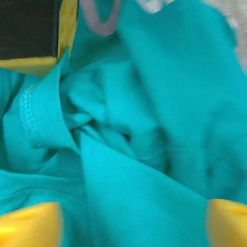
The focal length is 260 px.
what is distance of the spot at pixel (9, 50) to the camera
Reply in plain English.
Along the camera's viewing axis, the spot at pixel (9, 50) is 13.2 centimetres out.
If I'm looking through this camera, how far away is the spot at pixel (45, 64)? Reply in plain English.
The spot at pixel (45, 64) sits 13.7 centimetres from the camera.
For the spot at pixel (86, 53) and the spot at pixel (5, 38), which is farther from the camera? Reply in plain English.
Ranking the spot at pixel (86, 53) and the spot at pixel (5, 38) by depth, the farther comes out as the spot at pixel (86, 53).
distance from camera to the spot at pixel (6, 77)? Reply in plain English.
The camera is separated from the spot at pixel (6, 77) by 18.2 centimetres.
